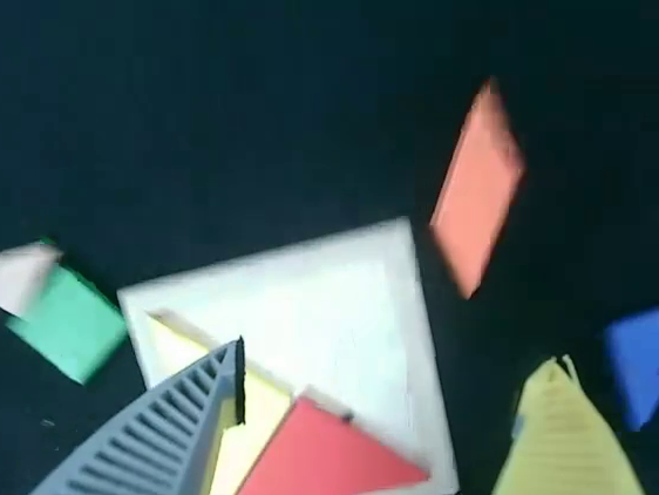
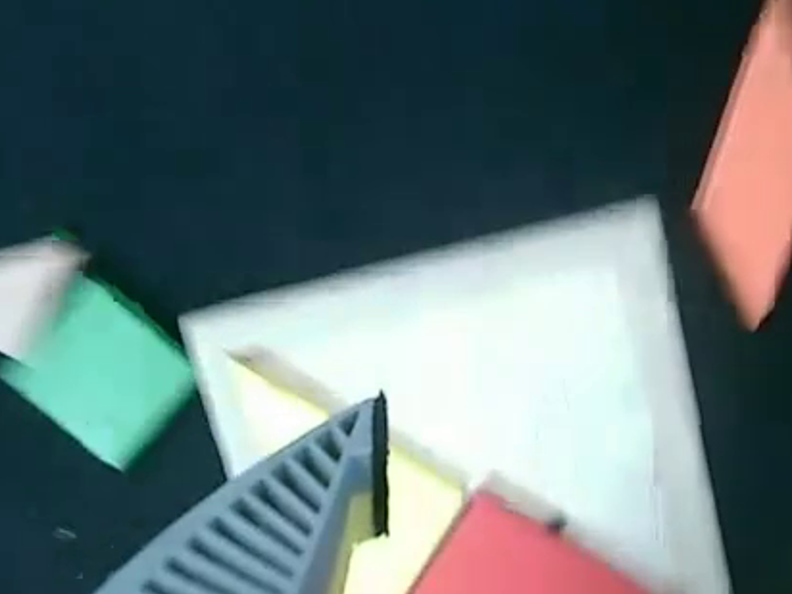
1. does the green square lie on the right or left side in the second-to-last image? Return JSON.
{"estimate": "left"}
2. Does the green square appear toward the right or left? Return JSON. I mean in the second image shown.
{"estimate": "left"}
